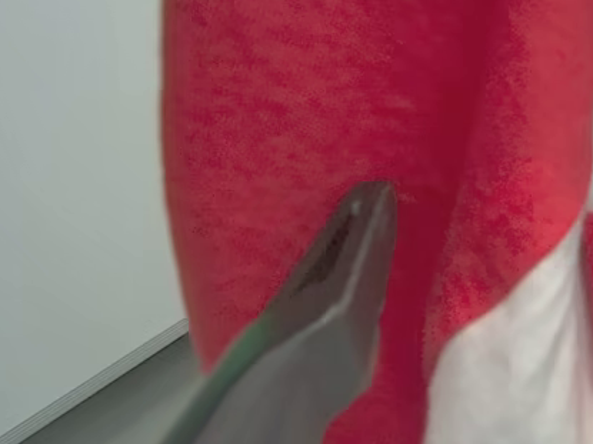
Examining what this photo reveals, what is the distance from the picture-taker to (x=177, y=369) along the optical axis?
0.81 m

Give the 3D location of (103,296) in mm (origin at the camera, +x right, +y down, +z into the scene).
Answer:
(-161, 62, 698)

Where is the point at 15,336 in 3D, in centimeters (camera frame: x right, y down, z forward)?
(-21.7, 8.9, 66.3)

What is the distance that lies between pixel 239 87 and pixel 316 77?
11 millimetres

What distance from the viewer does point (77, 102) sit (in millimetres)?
606

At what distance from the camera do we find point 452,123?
4.13 inches

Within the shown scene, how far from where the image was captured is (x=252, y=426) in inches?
3.00

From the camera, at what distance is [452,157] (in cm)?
10.6

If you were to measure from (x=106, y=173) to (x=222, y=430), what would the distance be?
594 mm

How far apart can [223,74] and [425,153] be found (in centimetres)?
3.1

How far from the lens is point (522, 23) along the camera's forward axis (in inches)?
3.50

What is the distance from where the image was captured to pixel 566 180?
3.45 inches

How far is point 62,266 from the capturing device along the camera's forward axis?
66.0 centimetres

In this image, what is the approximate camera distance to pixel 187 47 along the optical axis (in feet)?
0.34

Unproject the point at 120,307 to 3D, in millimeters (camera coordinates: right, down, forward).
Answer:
(-150, 75, 714)
